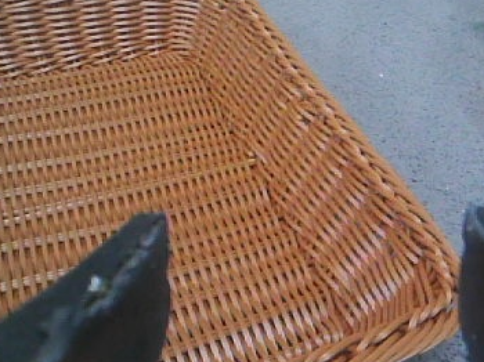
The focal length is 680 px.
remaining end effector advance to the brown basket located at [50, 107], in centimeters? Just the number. 29.8
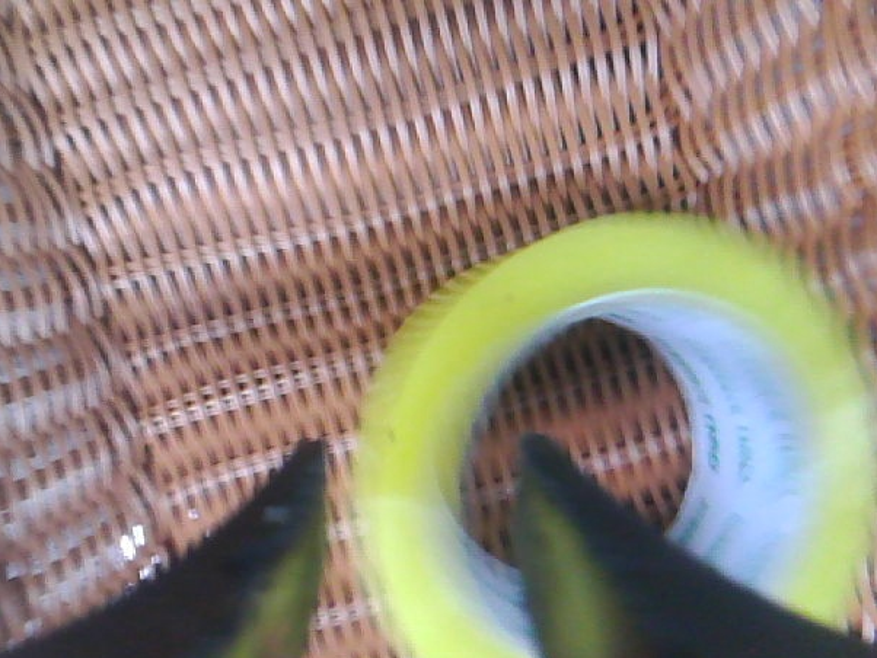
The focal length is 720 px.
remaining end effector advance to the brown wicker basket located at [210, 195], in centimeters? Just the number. 10.1
